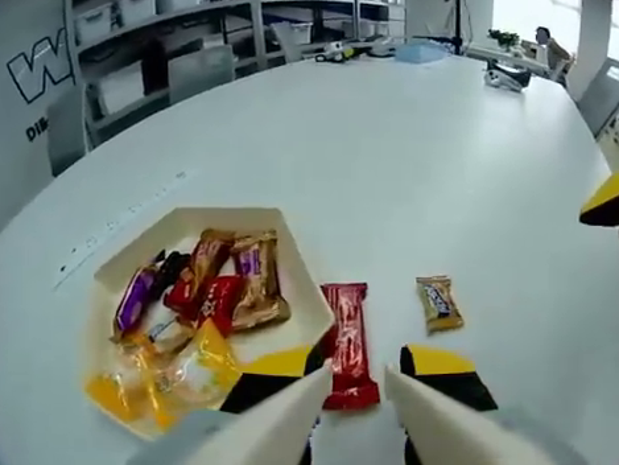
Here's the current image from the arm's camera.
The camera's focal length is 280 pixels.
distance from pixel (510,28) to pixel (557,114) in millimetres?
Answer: 4686
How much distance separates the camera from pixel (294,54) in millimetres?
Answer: 1733
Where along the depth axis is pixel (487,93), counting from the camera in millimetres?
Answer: 585
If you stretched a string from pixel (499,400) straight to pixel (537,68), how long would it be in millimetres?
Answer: 3205
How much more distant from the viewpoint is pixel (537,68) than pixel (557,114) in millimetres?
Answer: 1240
